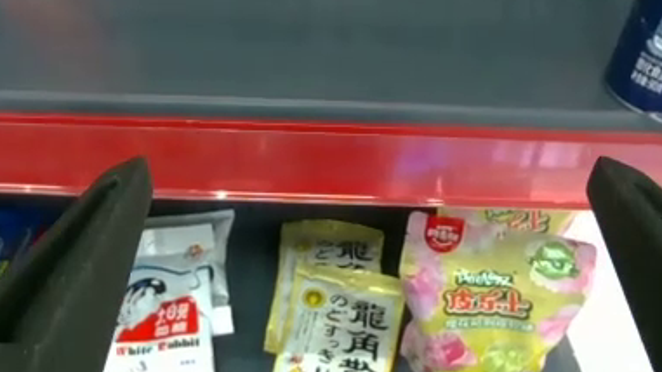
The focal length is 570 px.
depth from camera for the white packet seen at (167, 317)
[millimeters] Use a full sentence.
From the viewpoint of this photo, the white packet seen at (167, 317) is 625 millimeters away.
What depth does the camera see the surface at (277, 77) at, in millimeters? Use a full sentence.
The z-distance from the camera to the surface at (277, 77) is 288 millimeters.
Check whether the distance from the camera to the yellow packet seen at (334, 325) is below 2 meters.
Yes
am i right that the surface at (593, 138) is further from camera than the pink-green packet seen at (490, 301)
No
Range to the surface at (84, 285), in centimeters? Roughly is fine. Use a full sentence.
Along the camera's viewing axis, the surface at (84, 285) is 9 centimeters out.
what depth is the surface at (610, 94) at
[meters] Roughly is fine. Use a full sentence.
The surface at (610, 94) sits 0.29 meters from the camera.
